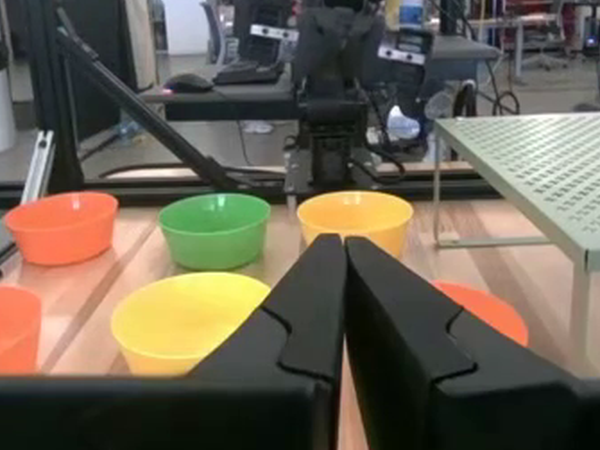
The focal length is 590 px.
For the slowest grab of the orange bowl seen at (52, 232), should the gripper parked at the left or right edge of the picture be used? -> Right.
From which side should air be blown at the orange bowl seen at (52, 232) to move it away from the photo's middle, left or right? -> Right.
